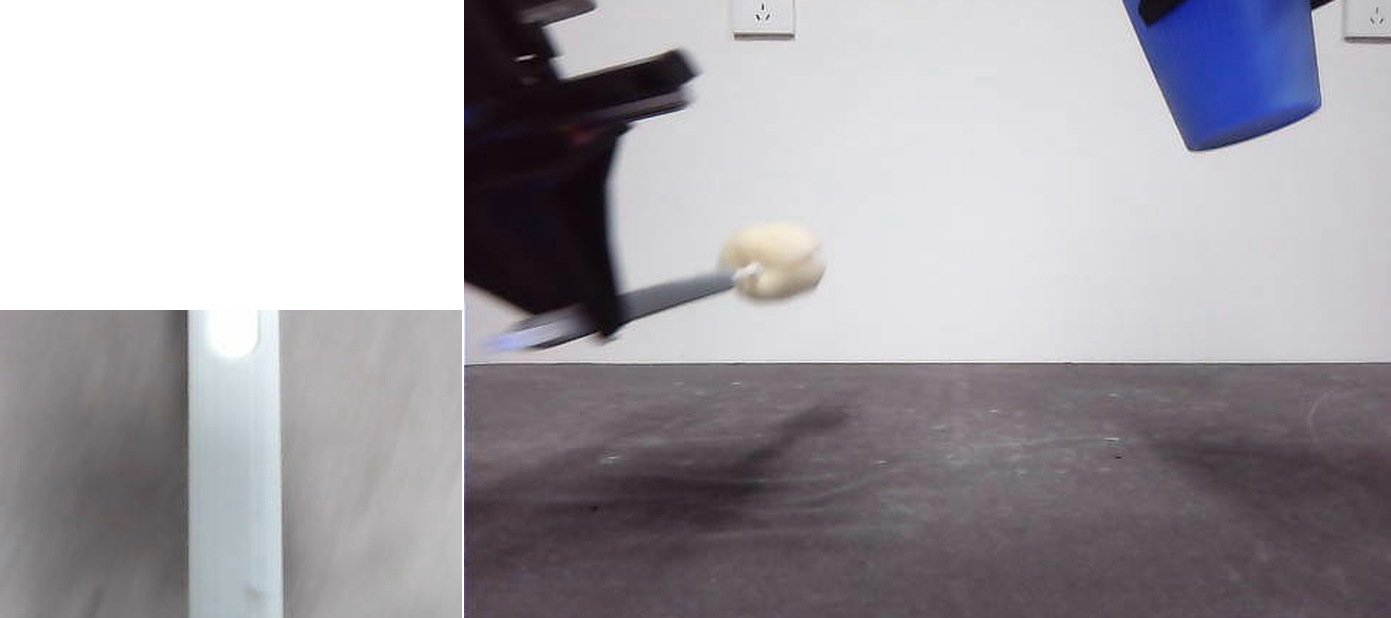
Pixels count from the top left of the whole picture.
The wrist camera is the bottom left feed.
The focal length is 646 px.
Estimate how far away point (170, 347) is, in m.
0.251
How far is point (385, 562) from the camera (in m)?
0.243
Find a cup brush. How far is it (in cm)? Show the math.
Location: (235, 489)
Edges: (189, 545), (282, 544)
Apparent size = sqrt((282 - 189)^2 + (545 - 544)^2) = 93 px
True size: about 1.7 cm
Depth = focal length * true size / apparent size = 646 * 1.7 / 93 = 11.8 cm
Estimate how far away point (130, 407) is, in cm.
24.2
